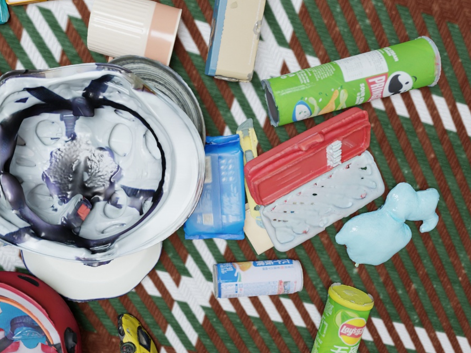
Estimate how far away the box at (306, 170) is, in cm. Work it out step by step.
Edge pixels: (249, 193), (370, 133)
Real span across the line of sight ≈ 19.8 cm
Span in pixels = √((370 - 249)² + (193 - 133)²) = 135 px
Focal length ≈ 490 px
Depth = focal length × real span / span in pixels = 490 × 19.8 / 135 = 71.9 cm
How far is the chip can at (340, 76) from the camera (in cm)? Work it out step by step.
Edge pixels: (266, 103), (440, 58)
Real span across the line of sight ≈ 25.2 cm
Span in pixels = √((440 - 266)² + (103 - 58)²) = 180 px
Depth = focal length × real span / span in pixels = 490 × 25.2 / 180 = 68.6 cm
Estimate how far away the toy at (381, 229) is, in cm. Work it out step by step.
Edge pixels: (348, 255), (437, 190)
Real span across the line of sight ≈ 17.2 cm
Span in pixels = √((437 - 348)² + (255 - 190)²) = 110 px
Depth = focal length × real span / span in pixels = 490 × 17.2 / 110 = 76.6 cm
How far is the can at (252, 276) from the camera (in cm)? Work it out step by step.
Edge pixels: (212, 281), (303, 275)
Real span across the line of sight ≈ 14.0 cm
Span in pixels = √((303 - 212)² + (281 - 275)²) = 91 px
Depth = focal length × real span / span in pixels = 490 × 14.0 / 91 = 75.4 cm
